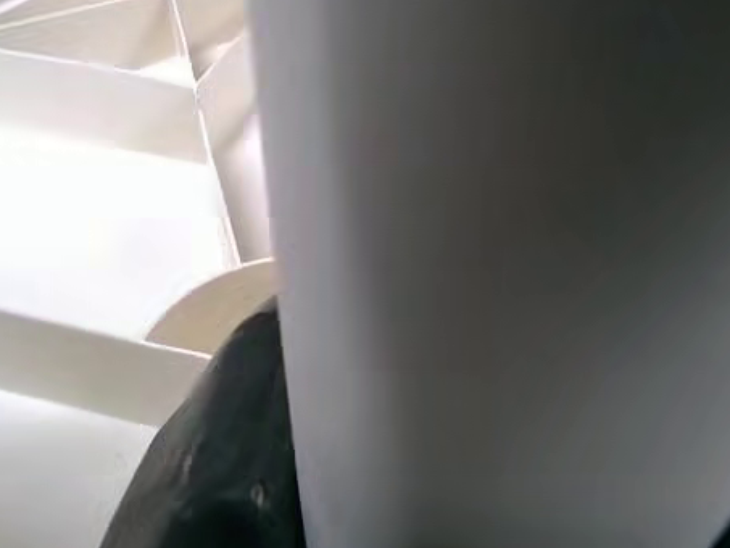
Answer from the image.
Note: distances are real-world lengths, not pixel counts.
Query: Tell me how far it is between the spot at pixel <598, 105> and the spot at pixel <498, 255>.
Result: 1.4 cm
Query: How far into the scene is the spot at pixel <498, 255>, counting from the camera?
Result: 5.1 cm
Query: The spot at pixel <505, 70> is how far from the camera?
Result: 4.5 cm
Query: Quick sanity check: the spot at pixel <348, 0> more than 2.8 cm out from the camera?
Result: Yep
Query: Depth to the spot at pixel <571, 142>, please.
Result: 4.6 cm
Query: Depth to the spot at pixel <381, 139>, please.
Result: 5.0 cm
